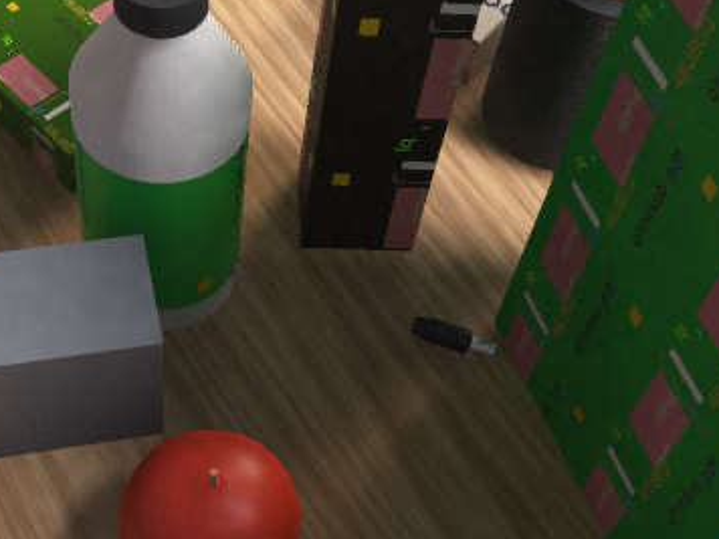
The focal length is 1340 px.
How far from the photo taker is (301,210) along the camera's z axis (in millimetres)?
550

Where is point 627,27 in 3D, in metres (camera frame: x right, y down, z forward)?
(0.077, -0.070, 0.400)

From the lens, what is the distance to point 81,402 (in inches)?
18.27

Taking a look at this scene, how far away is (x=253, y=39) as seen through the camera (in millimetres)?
614

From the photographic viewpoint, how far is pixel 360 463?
0.503m

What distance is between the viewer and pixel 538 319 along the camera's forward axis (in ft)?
1.656

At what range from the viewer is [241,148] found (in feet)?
1.508

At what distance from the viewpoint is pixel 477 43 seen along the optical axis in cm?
59.2

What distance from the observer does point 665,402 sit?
0.433 meters
